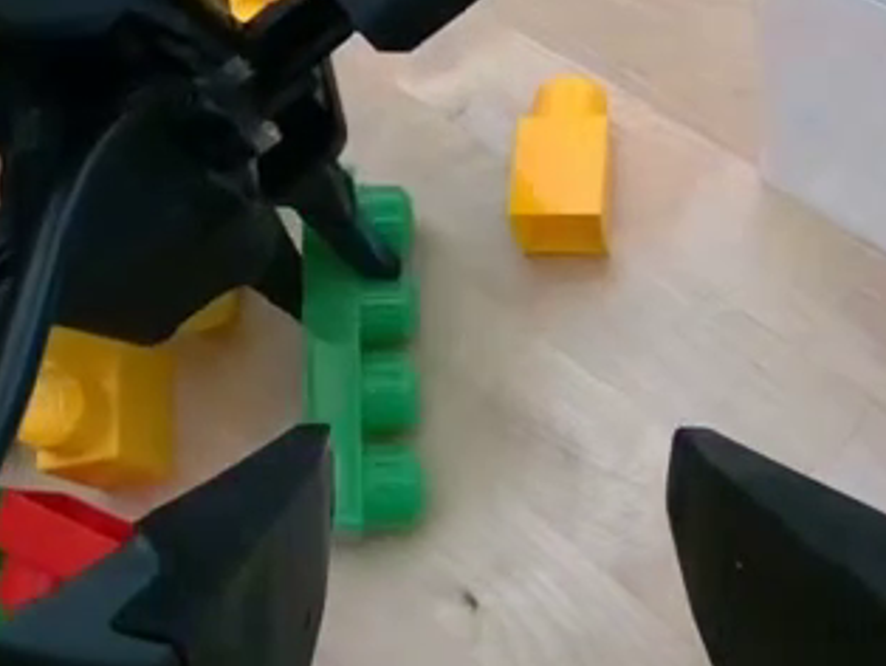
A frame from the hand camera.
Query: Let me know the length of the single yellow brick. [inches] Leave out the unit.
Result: 2.5
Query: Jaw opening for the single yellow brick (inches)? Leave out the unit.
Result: 1.3
